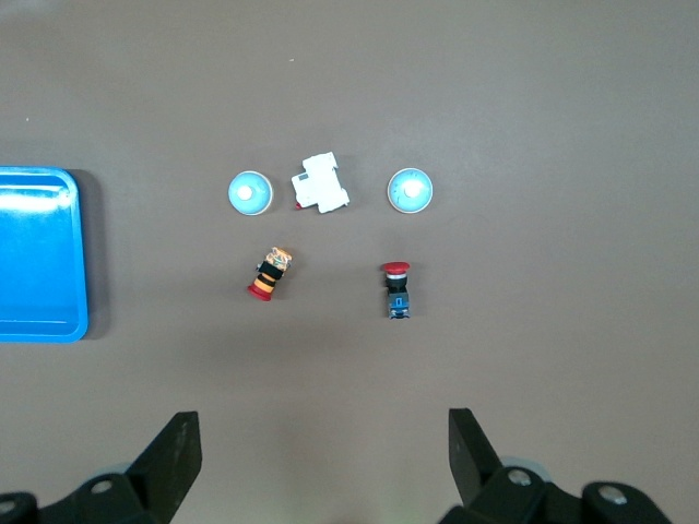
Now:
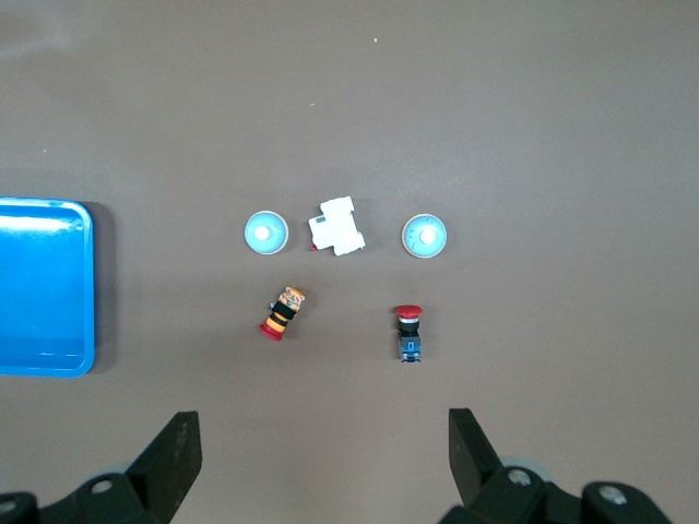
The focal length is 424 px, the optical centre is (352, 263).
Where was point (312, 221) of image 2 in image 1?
[295, 178]
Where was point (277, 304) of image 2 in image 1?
[264, 264]
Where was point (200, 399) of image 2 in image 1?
[194, 366]
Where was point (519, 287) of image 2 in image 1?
[508, 240]
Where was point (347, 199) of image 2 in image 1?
[329, 155]
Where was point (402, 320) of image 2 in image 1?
[390, 276]
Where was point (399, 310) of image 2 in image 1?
[386, 267]
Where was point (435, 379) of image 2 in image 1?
[425, 336]
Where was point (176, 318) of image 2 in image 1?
[166, 282]
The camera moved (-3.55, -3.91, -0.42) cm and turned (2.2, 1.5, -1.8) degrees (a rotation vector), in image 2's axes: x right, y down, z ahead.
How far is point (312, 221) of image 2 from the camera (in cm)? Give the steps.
Match in image 1: (295, 178)
Lens distortion: small
Corrected for the turn = (295, 178) rotated by (-2.2, -1.5, 1.8) degrees = (287, 193)
Disparity in y = 193 - 221 = -28 px
Pixels from centre = 193 - 263 = -70 px
Depth = (focal length × move down - pixels from centre × move ahead) / disparity = (424 × (-3.91) - (-70) × (-0.42)) / (-28) = (-1657.84 - 29.4) / (-28) = -1687.24 / (-28) = 60.3 cm
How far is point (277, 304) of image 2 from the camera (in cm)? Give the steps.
Match in image 1: (264, 264)
Lens distortion: small
Corrected for the turn = (264, 264) rotated by (-2.2, -1.5, 1.8) degrees = (252, 277)
Disparity in y = 277 - 304 = -27 px
Pixels from centre = 277 - 263 = 14 px
Depth = (focal length × move down - pixels from centre × move ahead) / disparity = (424 × (-3.91) - 14 × (-0.42)) / (-27) = (-1657.84 - (-5.88)) / (-27) = -1651.96 / (-27) = 61.2 cm
